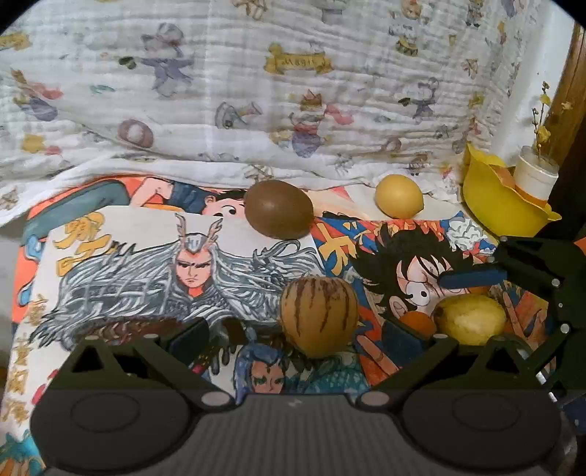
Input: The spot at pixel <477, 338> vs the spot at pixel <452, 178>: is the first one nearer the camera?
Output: yes
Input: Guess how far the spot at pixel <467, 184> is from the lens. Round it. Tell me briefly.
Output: Close to 40 cm.
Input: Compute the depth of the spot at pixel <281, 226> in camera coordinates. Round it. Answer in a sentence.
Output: I'd say 23 cm.
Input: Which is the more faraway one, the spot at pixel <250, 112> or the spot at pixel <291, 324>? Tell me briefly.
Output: The spot at pixel <250, 112>, by depth.
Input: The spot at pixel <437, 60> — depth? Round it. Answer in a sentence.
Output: I'd say 25 cm.
